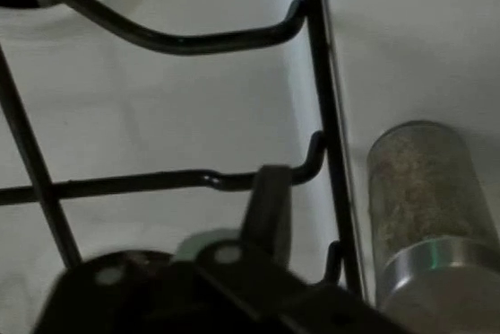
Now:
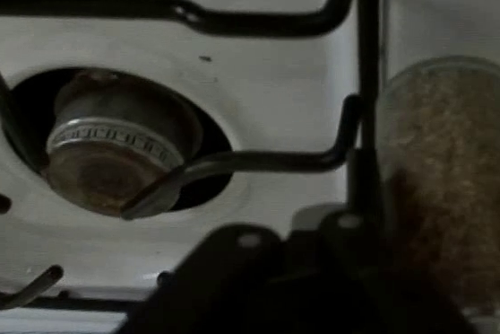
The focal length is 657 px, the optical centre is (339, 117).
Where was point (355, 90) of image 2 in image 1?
[336, 238]
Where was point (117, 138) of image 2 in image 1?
hidden
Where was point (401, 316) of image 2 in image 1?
on the gripper
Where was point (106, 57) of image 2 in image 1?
[143, 240]
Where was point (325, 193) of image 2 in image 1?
out of view
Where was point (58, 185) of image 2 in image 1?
out of view
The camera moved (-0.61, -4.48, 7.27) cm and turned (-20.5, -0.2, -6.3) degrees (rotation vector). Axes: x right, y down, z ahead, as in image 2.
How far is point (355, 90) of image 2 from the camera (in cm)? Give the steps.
Match in image 1: (336, 238)
Lens distortion: small
With the camera's turn undone = (336, 238) rotated by (20.5, 0.2, 6.3) degrees = (338, 0)
Parallax in y = 0 - 90 = -90 px
Pixels from centre = 0 - 117 = -117 px
Depth = (focal length * move down - pixels from centre * move ahead) / parallax = (657 * (-4.48) - (-117) * 7.27) / (-90) = (-2943.36 - (-850.59)) / (-90) = -2092.77 / (-90) = 23.3 cm
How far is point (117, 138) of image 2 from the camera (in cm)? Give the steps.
Match in image 1: hidden, so can't triangulate
Depth ≈ 26.7 cm
